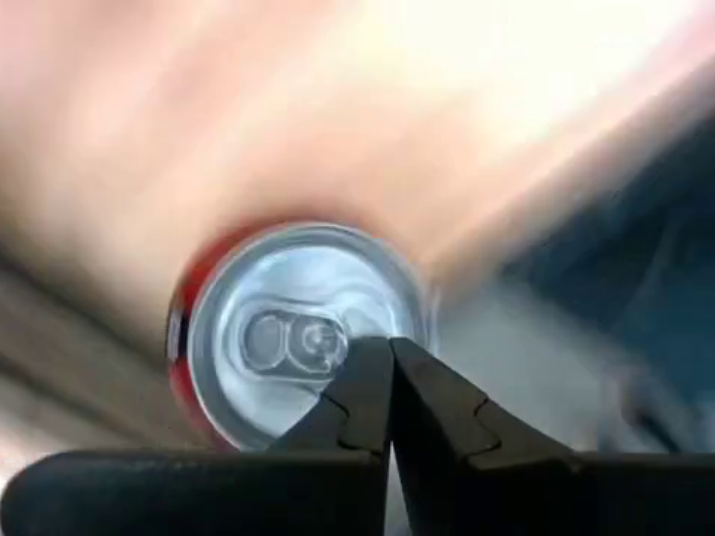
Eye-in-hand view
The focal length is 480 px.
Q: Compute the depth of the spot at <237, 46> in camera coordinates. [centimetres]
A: 16.1 centimetres.
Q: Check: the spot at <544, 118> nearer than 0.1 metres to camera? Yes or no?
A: No.
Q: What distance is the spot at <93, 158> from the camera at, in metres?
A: 0.181 metres.
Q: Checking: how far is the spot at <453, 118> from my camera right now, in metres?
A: 0.175 metres.
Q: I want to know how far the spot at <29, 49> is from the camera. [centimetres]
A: 16.1 centimetres.
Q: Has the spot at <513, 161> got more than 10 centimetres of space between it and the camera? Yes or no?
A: Yes.
